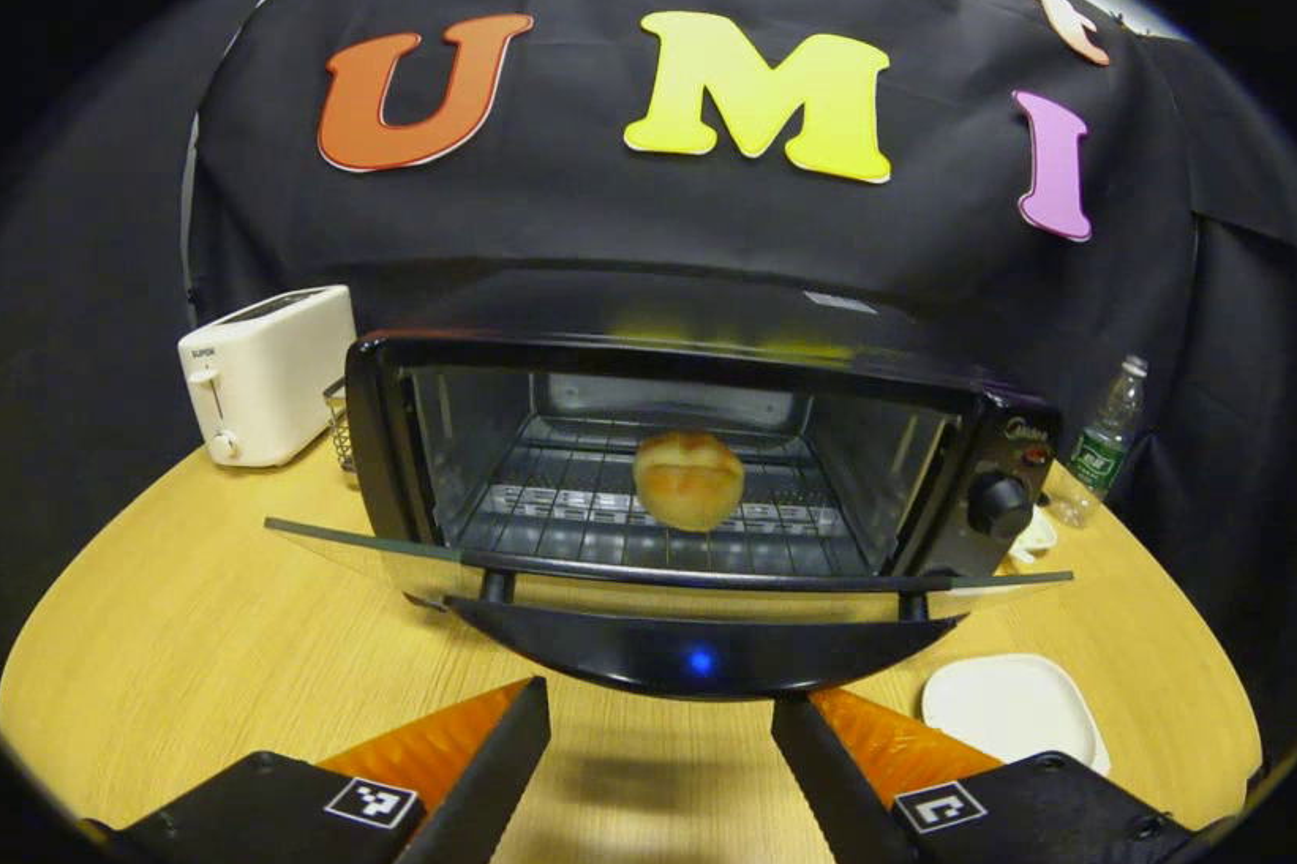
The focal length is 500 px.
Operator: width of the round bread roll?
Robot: Side to side, the width of the round bread roll is about 5.9 centimeters.
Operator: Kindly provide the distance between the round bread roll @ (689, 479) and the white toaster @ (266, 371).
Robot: The straight-line distance between the round bread roll and the white toaster is 38.4 centimeters.
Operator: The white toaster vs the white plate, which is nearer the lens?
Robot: Comparing how far the white toaster and the white plate are from the camera, the nearer is the white plate.
